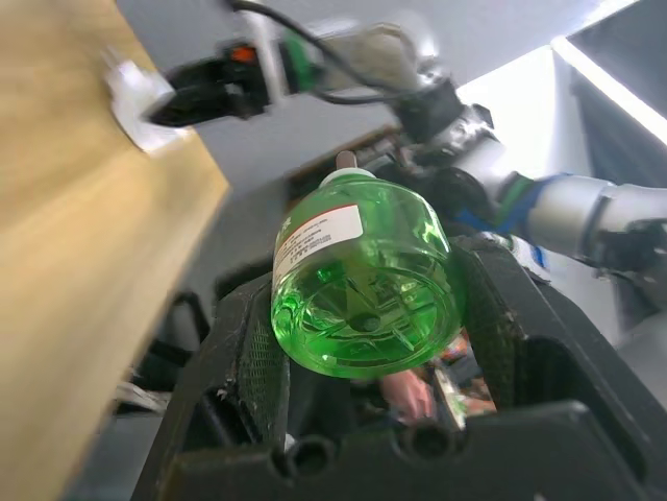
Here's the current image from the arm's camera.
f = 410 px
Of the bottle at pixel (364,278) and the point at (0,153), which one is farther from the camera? The point at (0,153)
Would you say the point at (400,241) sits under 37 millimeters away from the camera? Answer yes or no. No
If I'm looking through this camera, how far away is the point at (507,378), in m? Around 0.067 meters
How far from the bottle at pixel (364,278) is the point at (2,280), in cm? Around 18.8 centimeters
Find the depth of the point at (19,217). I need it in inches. Around 8.1 inches
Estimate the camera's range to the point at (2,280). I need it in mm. Around 185 millimeters
